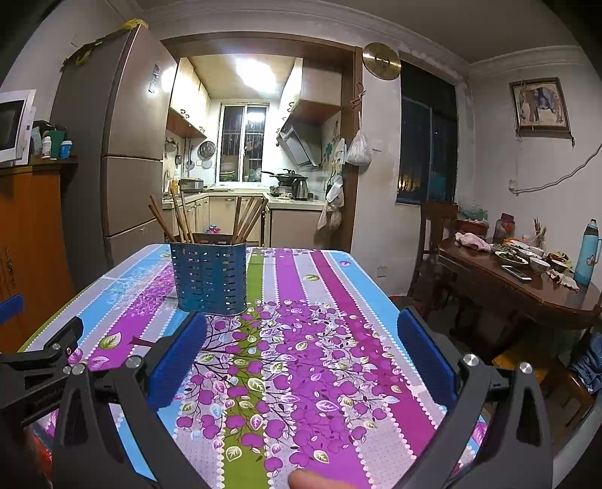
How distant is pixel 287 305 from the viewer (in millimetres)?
473

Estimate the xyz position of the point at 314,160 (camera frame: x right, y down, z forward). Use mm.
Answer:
(132, -948, 2346)

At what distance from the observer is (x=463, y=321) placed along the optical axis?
4.331 ft

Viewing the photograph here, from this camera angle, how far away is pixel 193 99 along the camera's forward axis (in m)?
2.099

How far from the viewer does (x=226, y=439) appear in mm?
177

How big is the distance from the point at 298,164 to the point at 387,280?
1874 mm

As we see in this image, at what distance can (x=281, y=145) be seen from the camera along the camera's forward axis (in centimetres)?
332.4

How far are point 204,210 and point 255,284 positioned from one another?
253.9 centimetres

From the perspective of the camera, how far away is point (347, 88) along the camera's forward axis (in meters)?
1.493

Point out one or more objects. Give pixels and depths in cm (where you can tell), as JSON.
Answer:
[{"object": "holder", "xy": [209, 277], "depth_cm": 38.8}, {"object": "blue flask", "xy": [587, 253]}, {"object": "wooden dining table", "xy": [526, 286]}, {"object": "chair", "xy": [433, 248]}, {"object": "tablecloth", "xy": [320, 358], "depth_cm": 32.9}]

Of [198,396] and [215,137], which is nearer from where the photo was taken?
[198,396]

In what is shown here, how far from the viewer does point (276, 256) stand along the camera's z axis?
0.756 meters

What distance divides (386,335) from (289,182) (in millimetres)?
2139

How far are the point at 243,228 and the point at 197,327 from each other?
1.064 ft

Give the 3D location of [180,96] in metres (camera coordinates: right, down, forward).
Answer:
(-1.208, -1.499, 1.673)

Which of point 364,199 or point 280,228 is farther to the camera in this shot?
point 280,228

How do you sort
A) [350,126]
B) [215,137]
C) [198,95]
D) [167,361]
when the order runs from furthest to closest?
[215,137] > [198,95] > [350,126] > [167,361]

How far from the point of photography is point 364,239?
1.713 m
